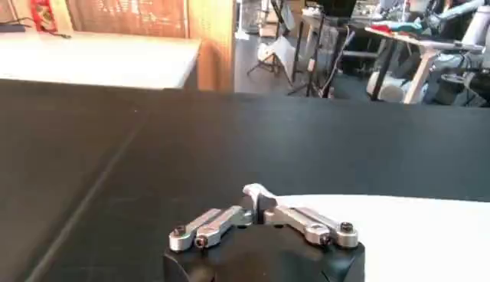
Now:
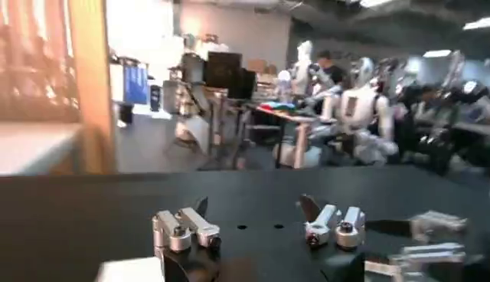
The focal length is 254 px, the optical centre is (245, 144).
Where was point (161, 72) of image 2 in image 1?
out of view
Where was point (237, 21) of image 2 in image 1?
out of view
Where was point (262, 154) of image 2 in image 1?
[353, 84]
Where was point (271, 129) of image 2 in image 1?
[365, 56]
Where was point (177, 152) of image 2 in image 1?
[259, 76]
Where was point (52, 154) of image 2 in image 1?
[188, 69]
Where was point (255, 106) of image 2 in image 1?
[362, 27]
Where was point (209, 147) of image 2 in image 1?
[293, 73]
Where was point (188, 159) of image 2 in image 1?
[271, 84]
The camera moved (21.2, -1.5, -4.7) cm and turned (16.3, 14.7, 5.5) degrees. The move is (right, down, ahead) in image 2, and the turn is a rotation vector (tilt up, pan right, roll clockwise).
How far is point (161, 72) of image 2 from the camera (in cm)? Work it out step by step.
Match in image 1: out of view, so can't triangulate
Depth ≈ 677.8 cm
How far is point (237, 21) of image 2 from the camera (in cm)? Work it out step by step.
Match in image 1: out of view, so can't triangulate
Depth ≈ 686.2 cm
